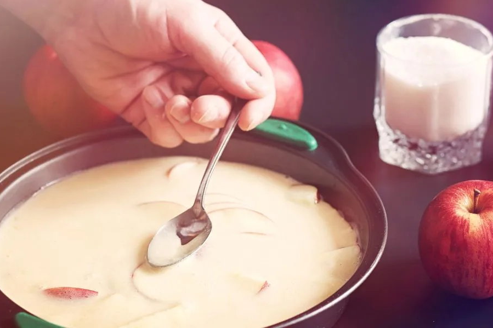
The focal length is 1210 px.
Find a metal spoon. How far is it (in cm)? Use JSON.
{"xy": [196, 216], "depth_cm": 71.8}
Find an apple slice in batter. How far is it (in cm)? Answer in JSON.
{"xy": [69, 293], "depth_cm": 66.3}
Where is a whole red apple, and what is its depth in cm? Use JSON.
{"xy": [477, 239], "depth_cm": 67.1}
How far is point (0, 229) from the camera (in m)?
0.723
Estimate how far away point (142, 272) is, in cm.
68.1
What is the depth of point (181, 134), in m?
0.768
